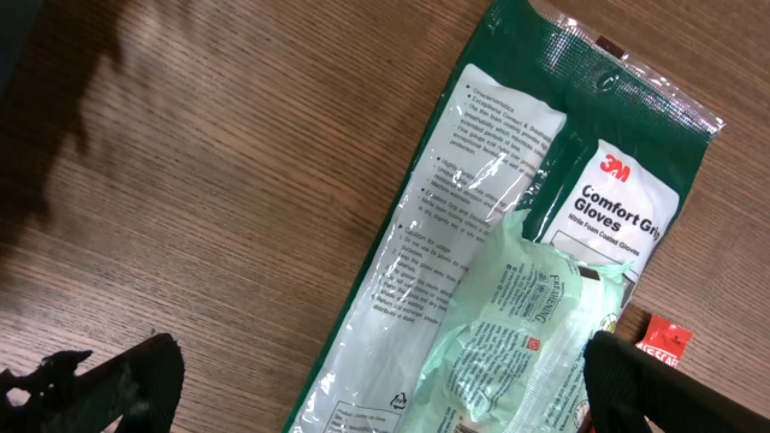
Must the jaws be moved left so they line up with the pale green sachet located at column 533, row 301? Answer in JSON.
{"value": false}
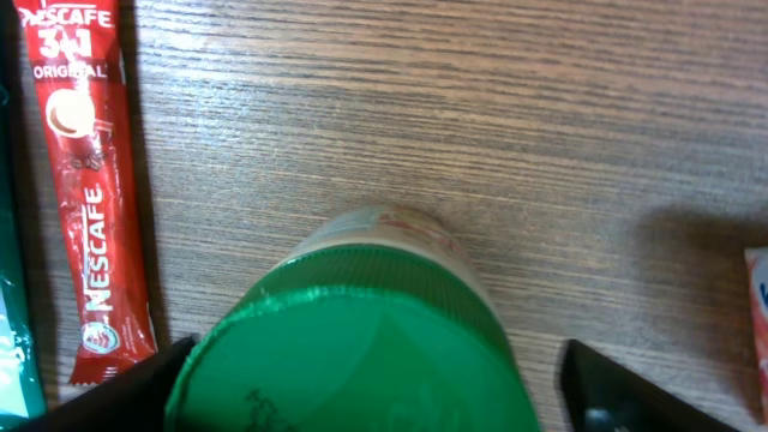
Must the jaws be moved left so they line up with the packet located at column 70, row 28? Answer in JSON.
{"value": true}
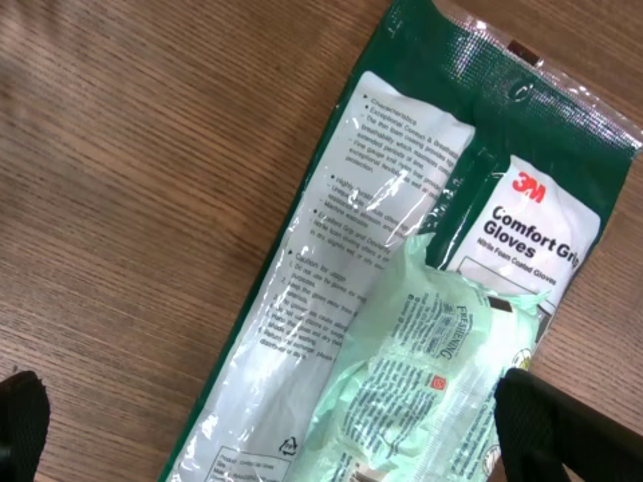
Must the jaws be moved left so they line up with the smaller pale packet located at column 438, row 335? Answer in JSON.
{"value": false}
